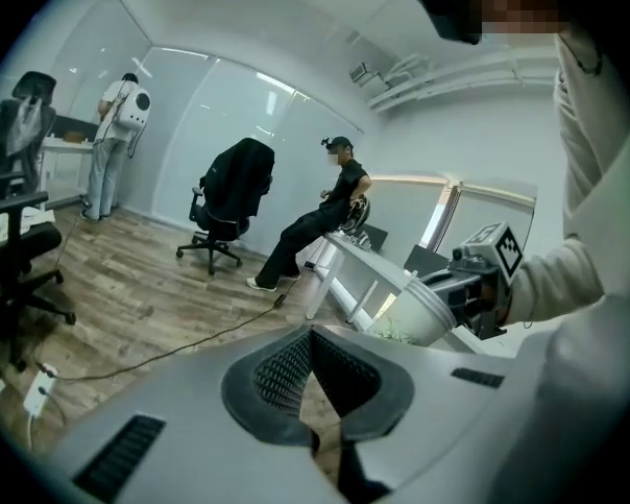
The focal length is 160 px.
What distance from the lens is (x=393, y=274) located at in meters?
0.829

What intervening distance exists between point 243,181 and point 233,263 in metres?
0.948

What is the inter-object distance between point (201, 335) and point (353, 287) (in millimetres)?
1715

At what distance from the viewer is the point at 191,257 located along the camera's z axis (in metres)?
1.301

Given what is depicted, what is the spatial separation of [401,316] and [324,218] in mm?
1230

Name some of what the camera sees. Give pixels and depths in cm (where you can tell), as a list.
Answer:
- seated person [315, 222]: 135.0 cm
- standing person [112, 144]

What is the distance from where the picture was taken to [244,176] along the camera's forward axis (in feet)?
3.293

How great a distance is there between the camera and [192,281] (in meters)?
1.044

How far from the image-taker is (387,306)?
1.511 metres

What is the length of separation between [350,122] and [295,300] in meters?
2.462

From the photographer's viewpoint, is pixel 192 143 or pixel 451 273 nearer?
pixel 451 273

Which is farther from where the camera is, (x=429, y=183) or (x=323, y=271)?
(x=323, y=271)

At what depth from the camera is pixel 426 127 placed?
1.348 metres

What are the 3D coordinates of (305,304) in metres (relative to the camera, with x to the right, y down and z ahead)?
(-0.098, 0.529, 1.545)

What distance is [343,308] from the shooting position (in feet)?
5.828

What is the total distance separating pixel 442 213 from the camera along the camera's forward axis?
1243mm

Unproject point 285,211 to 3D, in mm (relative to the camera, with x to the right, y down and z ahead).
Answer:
(-404, -558, 2086)

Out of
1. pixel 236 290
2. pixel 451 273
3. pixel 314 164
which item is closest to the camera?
pixel 451 273
